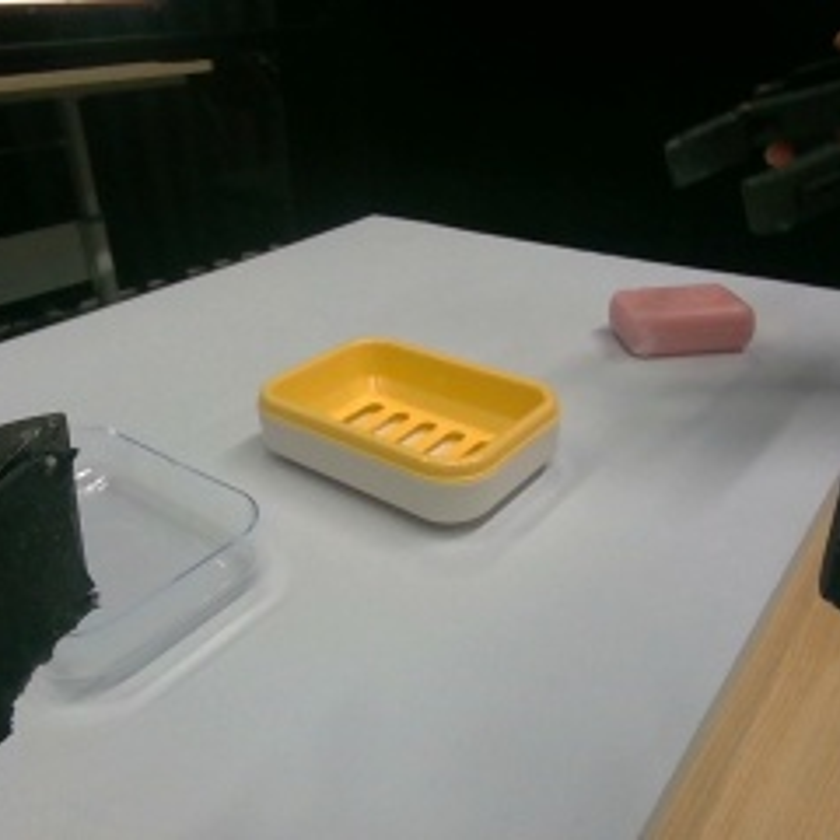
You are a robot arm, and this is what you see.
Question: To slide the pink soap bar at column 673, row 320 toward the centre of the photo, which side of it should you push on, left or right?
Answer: right

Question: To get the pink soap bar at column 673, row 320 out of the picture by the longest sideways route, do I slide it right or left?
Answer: left

